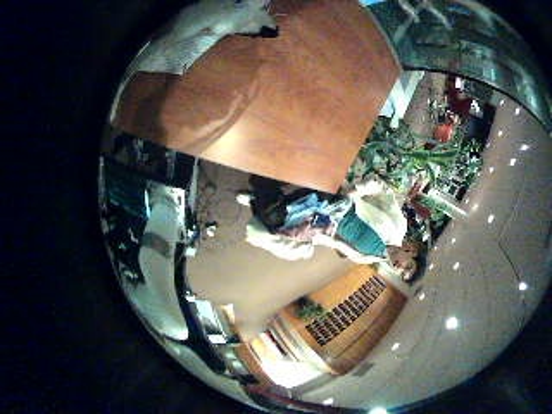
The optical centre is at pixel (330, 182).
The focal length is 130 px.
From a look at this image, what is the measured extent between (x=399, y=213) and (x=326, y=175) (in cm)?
64.7

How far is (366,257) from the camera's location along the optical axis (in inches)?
33.24

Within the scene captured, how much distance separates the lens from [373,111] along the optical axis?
16.76 inches

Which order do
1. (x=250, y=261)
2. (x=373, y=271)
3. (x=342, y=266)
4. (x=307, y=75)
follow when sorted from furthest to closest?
(x=373, y=271) > (x=342, y=266) > (x=250, y=261) > (x=307, y=75)

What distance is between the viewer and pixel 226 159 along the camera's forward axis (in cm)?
22.2

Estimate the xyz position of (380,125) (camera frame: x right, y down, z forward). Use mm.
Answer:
(318, -369, 763)

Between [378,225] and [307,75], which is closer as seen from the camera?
[307,75]

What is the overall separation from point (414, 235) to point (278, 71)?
708.1 cm

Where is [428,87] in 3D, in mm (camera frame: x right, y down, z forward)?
(2513, -2452, 2306)

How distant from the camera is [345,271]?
14.054 feet

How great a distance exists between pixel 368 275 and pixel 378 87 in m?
5.98

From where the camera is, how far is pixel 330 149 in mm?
388

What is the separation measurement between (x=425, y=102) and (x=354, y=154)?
3.61m

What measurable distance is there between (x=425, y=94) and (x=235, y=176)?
13.084 ft

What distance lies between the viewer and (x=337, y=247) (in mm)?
912

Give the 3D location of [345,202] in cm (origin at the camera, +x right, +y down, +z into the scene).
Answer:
(9.0, 12.5, 78.2)

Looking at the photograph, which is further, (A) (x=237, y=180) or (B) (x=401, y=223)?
(A) (x=237, y=180)

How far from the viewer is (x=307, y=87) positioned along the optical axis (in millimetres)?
258

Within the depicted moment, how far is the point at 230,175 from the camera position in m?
0.83

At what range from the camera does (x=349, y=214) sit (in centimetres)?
85.5

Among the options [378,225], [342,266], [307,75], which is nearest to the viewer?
[307,75]

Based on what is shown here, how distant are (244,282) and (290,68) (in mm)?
2394

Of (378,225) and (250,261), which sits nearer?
(378,225)
